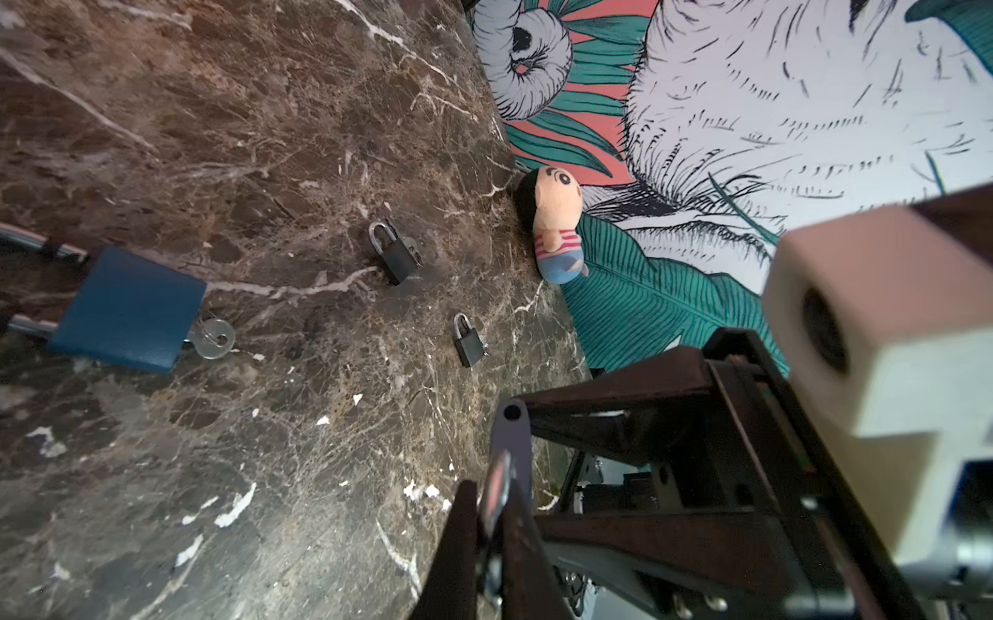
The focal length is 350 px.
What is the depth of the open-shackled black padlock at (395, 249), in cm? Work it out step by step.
Physical span ≈ 4.9 cm
Opposite edges: (381, 221), (408, 275)
Span in the image = √((408 - 381)² + (275 - 221)²) = 60 px
Distance = focal length · physical span / span in the image = 350 · 4.9 / 60 = 28.6 cm
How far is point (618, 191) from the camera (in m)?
0.627
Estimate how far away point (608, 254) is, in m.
0.664
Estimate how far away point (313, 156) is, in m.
0.267
